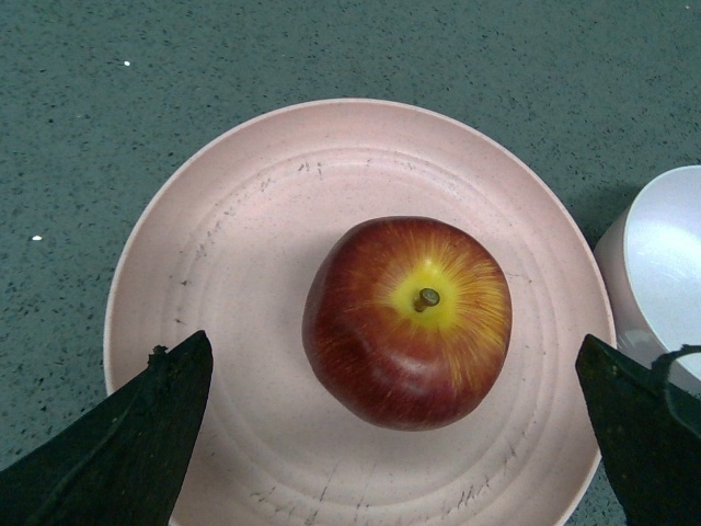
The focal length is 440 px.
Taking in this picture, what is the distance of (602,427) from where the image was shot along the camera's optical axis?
0.300ft

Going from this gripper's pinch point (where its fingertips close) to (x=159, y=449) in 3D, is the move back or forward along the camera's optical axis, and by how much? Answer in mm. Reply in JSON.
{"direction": "back", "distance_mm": 24}

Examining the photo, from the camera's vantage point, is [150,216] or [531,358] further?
[531,358]

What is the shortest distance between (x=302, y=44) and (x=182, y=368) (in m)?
0.25

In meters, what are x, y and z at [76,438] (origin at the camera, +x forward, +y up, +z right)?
(0.067, -0.026, -0.042)

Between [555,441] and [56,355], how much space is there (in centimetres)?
22.5

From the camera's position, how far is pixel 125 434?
0.224 ft

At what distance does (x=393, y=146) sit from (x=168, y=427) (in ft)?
0.63

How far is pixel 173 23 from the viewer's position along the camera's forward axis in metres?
0.27

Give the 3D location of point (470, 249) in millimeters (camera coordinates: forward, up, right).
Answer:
(155, 7, 43)

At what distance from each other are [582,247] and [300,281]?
5.50 inches

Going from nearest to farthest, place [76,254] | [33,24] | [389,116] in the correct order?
1. [76,254]
2. [389,116]
3. [33,24]

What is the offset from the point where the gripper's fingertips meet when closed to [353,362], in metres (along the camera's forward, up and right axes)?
(0.039, -0.011, -0.009)

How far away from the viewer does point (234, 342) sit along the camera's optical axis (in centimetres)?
20.0

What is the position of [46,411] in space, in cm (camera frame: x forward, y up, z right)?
(18.2, -6.0, -12.7)

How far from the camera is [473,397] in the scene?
0.14 meters

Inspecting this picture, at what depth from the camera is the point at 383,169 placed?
0.24 m

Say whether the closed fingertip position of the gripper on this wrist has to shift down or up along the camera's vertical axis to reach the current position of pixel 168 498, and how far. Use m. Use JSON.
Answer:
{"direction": "down", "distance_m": 0.025}

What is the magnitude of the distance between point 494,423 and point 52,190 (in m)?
0.24

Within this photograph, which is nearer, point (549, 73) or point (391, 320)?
point (391, 320)

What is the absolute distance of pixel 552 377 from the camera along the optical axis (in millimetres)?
210

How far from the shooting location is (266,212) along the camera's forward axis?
8.78 inches

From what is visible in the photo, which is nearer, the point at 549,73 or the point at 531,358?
the point at 531,358

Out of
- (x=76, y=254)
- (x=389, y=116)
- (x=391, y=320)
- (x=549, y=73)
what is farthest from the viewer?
(x=549, y=73)

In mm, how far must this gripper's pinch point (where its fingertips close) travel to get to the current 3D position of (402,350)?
38

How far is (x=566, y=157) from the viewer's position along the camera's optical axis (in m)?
0.27

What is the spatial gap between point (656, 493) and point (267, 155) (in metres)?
0.20
